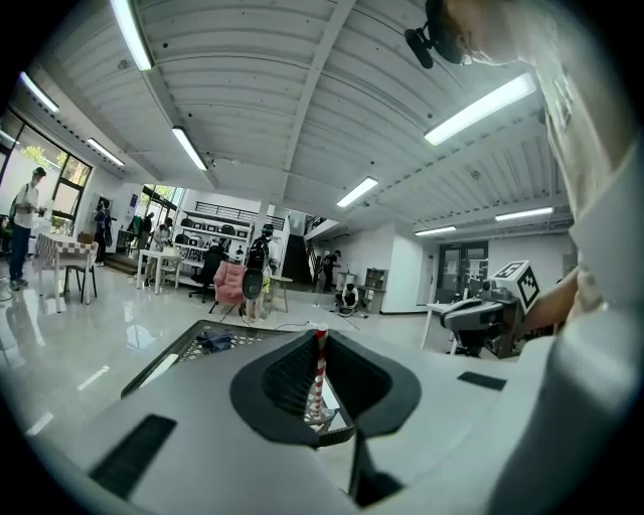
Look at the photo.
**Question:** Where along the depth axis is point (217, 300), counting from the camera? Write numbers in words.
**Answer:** two hundred eight centimetres

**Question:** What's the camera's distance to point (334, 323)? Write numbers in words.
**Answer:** two hundred seventy-nine centimetres

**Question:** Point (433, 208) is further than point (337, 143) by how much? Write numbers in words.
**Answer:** one hundred twenty centimetres

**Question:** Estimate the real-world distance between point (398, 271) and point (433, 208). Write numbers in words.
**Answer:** one hundred ninety-three centimetres

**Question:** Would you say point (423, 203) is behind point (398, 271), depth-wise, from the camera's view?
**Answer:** nope

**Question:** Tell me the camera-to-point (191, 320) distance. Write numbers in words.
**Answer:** one hundred sixty centimetres

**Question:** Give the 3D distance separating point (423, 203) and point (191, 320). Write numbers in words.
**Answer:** four hundred eighty centimetres

